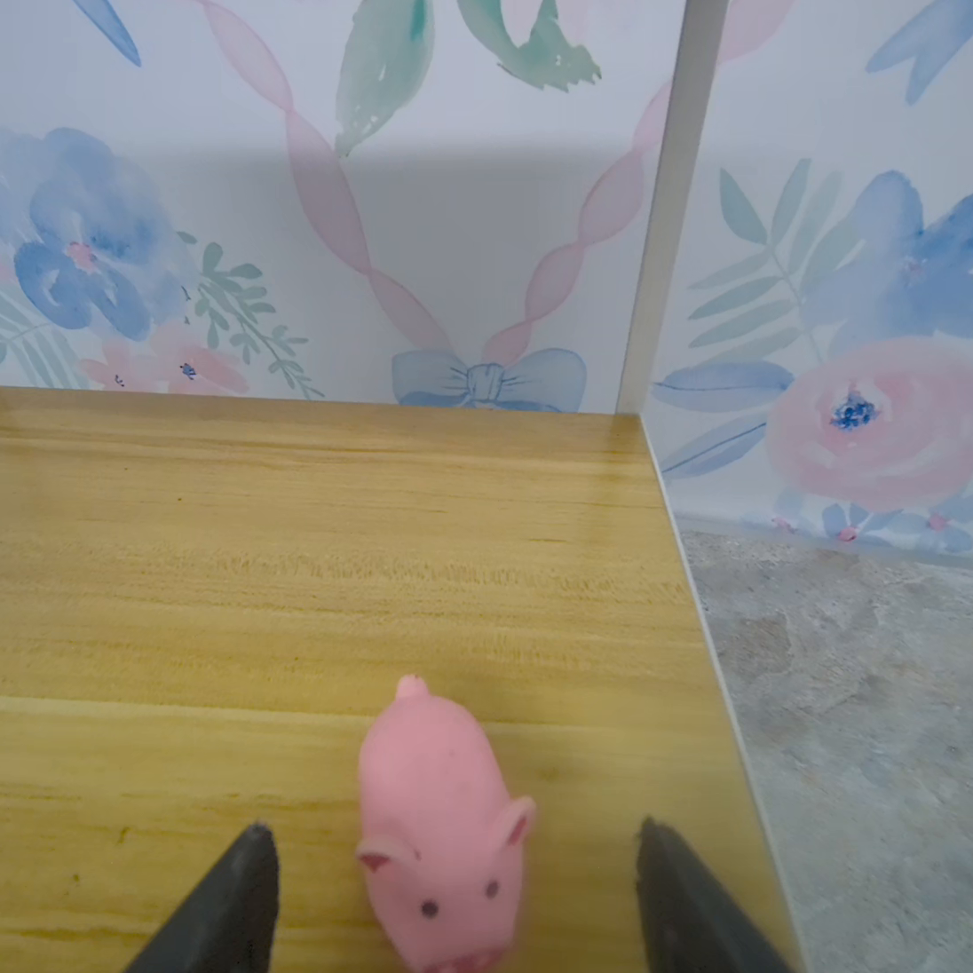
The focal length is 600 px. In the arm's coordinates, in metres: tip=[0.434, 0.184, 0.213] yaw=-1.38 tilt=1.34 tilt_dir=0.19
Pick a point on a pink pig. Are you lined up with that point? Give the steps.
Pink pig: pixel (440, 853)
Spot straight below the gripper: (448, 889)
Offset right in the picture ≈ -0.001 m
Offset up in the picture ≈ 0.004 m
Picture right, in the arm's axes = (cos(yaw), sin(yaw)) = (cos(-1.38), sin(-1.38)) = (0.190, -0.982)
Picture up, in the arm's axes = (-sin(yaw), cos(yaw)) = (0.982, 0.190)
Move = offset right · picture right + offset up · picture up = -0.001 · (0.190, -0.982) + 0.004 · (0.982, 0.190) = (0.004, 0.002) m
Goal = tip + move = (0.434, 0.184) + (0.004, 0.002) = (0.438, 0.186) m
Distance to move = √(0.004² + 0.002²) = 0.004 m
Lined up (within 0.02 m)? 0.004 < 0.02, so yes
